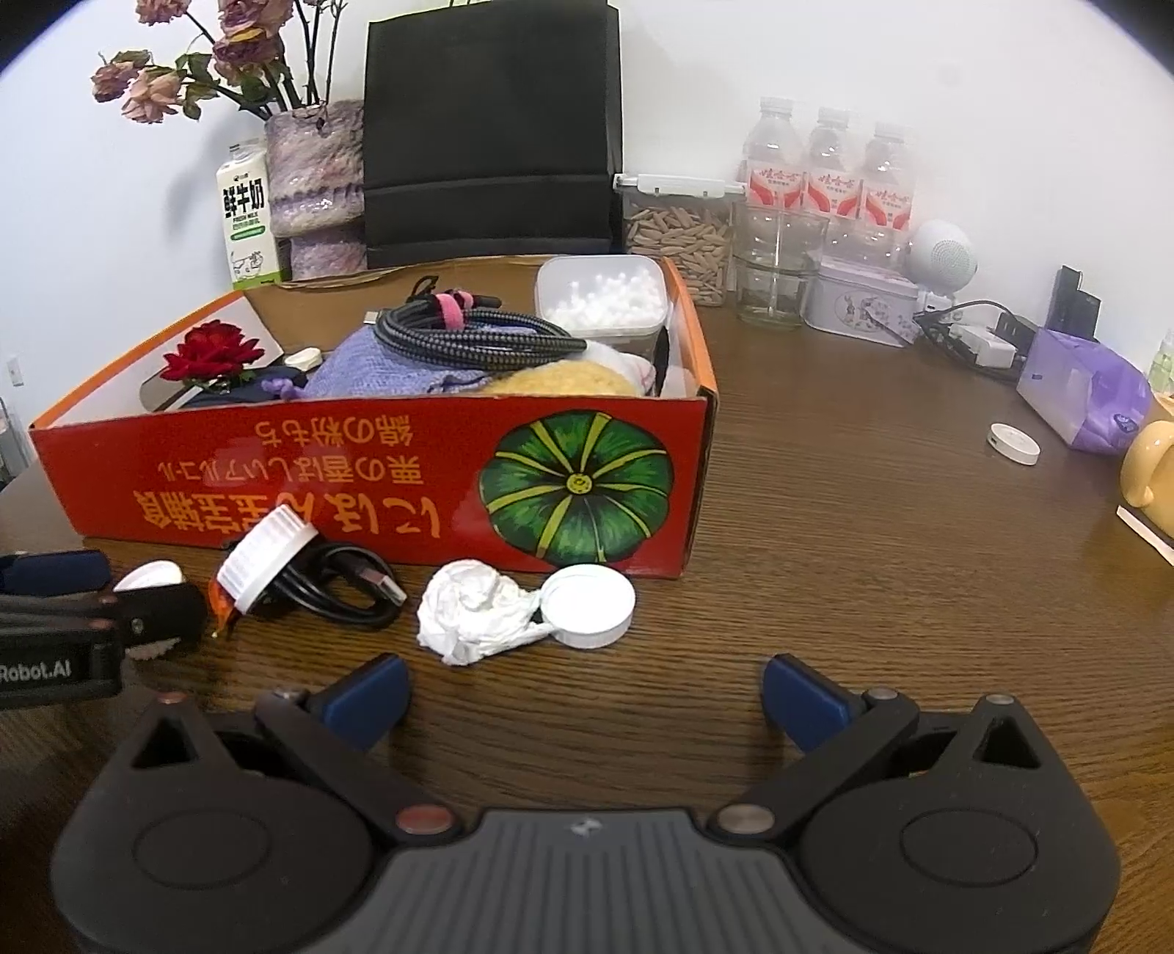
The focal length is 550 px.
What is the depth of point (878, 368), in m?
0.378
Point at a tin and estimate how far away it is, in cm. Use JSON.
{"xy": [865, 301], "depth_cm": 42.2}
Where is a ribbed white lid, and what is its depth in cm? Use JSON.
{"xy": [267, 547], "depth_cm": 15.5}
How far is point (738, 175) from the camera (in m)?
0.483
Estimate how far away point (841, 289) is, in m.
0.422
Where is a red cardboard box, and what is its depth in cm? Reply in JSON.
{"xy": [351, 483], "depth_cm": 17.1}
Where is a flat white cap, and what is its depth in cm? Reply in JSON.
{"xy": [591, 605], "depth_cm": 16.9}
